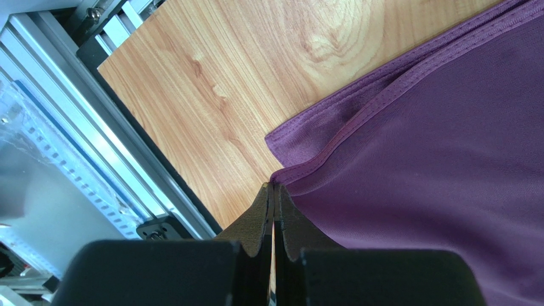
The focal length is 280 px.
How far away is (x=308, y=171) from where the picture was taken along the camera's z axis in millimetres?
175

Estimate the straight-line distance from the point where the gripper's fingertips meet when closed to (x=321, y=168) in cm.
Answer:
4.1

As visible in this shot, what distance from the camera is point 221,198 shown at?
0.830 feet

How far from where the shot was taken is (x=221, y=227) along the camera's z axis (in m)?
0.28

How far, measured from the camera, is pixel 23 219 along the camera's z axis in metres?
0.46

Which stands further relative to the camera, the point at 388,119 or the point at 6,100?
the point at 6,100

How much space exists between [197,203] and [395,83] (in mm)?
234

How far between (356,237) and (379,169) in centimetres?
5.9

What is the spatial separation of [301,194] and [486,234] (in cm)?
12.0

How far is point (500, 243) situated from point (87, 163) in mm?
368

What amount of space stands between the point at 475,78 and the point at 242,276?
148 mm

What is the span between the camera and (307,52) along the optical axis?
155 millimetres

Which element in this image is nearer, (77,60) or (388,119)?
(388,119)

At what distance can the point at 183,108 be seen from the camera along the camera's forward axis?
209mm

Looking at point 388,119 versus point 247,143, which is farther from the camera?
point 247,143

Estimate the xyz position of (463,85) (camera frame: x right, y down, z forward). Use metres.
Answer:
(0.093, -0.035, 0.135)

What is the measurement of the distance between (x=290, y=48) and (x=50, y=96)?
24.0 cm

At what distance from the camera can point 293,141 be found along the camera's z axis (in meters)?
0.19

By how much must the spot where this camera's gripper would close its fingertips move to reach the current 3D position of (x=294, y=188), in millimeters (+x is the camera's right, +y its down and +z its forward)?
(13, 2, 31)

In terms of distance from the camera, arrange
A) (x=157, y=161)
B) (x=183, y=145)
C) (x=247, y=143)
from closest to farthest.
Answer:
(x=247, y=143) < (x=183, y=145) < (x=157, y=161)

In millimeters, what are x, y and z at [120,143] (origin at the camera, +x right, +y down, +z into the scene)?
(-146, -12, 259)

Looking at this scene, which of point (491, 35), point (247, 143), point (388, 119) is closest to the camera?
point (491, 35)

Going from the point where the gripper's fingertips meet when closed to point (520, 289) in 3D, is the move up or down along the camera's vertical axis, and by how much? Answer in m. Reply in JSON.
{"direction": "down", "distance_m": 0.073}

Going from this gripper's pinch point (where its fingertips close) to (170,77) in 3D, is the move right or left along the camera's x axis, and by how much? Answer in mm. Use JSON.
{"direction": "left", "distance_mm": 75}

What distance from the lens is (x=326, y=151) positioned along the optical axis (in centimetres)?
17.1

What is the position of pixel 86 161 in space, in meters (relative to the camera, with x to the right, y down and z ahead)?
(-0.201, 0.006, 0.290)

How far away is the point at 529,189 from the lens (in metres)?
0.15
